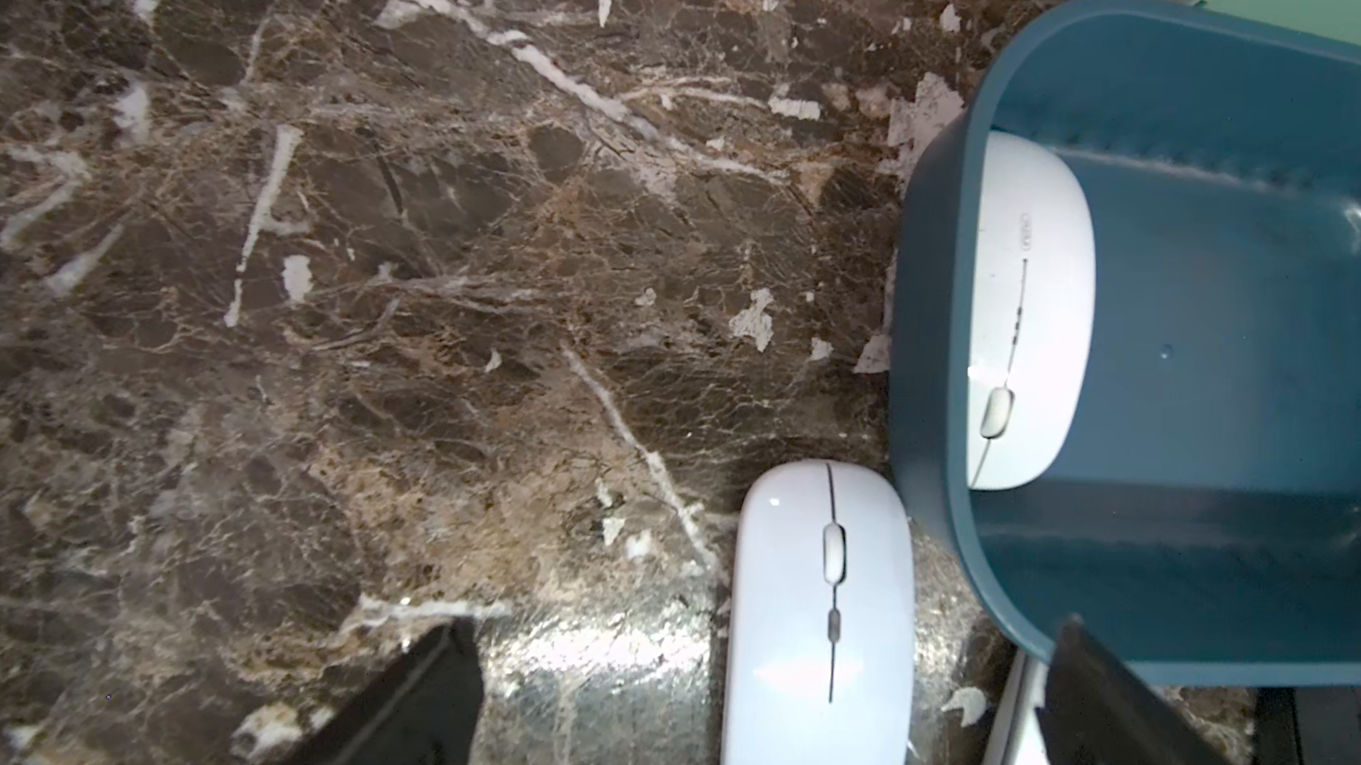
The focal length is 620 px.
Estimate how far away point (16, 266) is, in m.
0.17
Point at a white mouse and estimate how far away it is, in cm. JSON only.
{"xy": [822, 572], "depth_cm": 18.2}
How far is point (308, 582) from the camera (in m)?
0.18
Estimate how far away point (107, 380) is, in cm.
16.9
